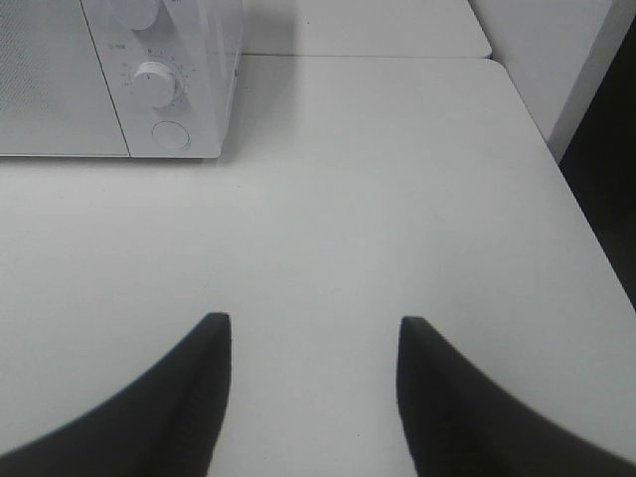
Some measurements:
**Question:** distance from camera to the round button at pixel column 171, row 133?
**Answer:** The round button at pixel column 171, row 133 has a depth from the camera of 19.0 inches.

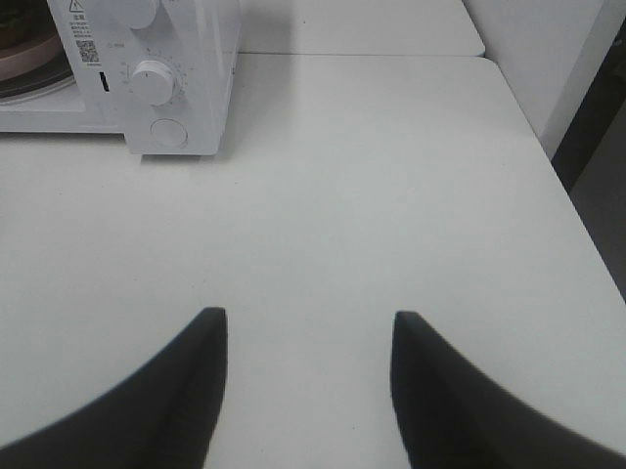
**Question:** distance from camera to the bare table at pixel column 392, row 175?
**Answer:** The bare table at pixel column 392, row 175 has a depth from the camera of 20.1 inches.

